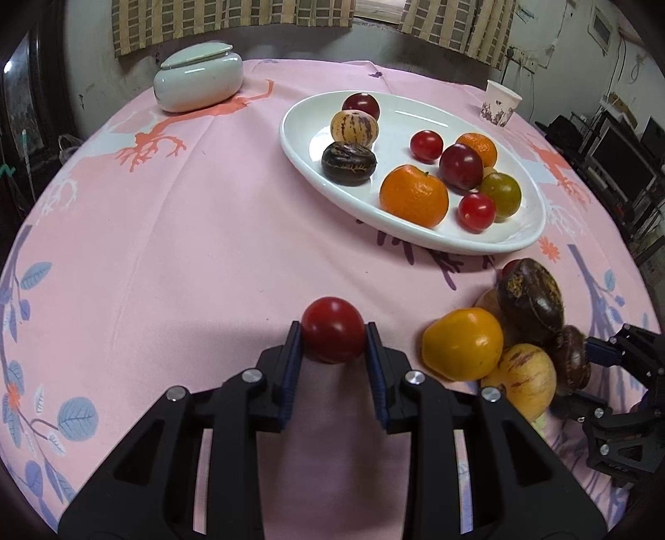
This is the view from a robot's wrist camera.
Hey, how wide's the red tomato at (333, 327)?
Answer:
around 1.1 in
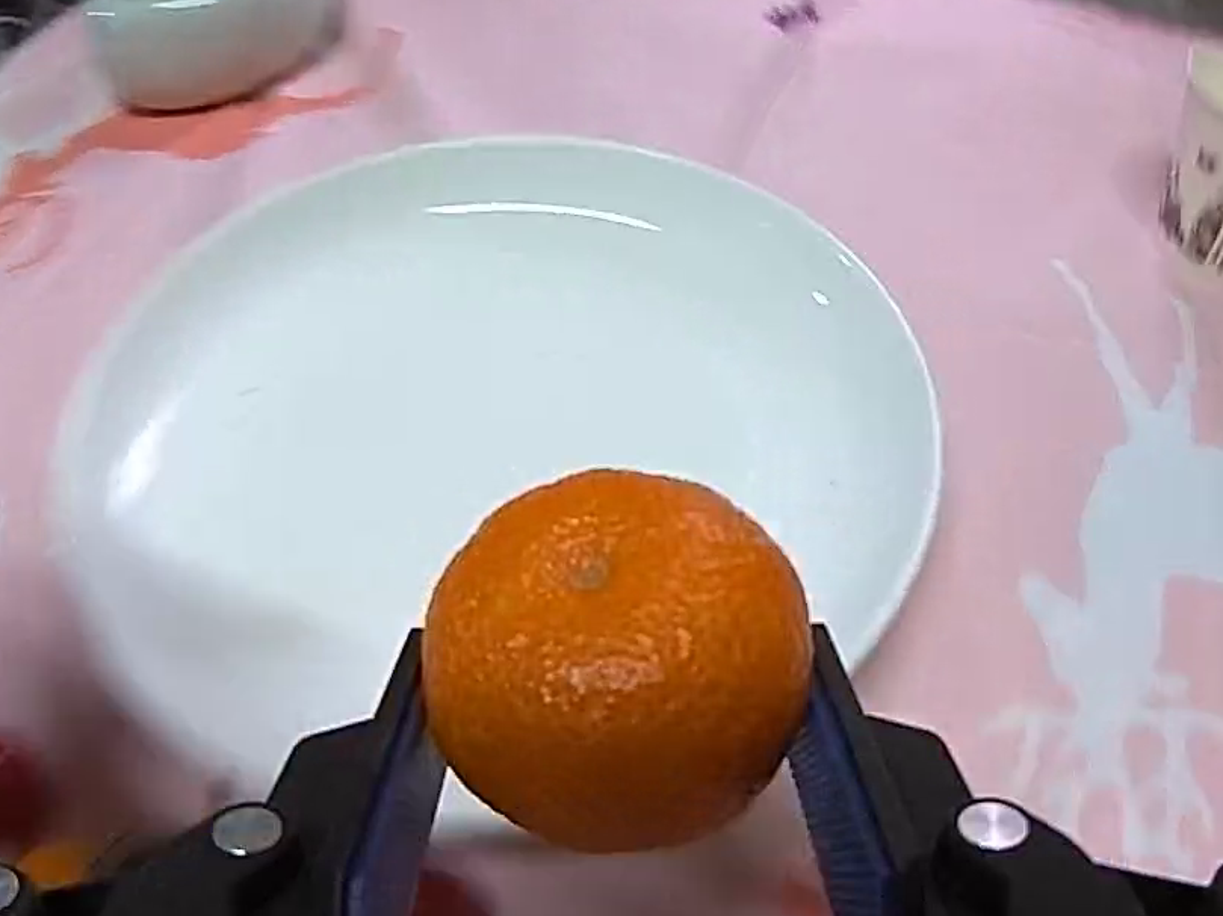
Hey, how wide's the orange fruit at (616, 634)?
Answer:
around 1.7 in
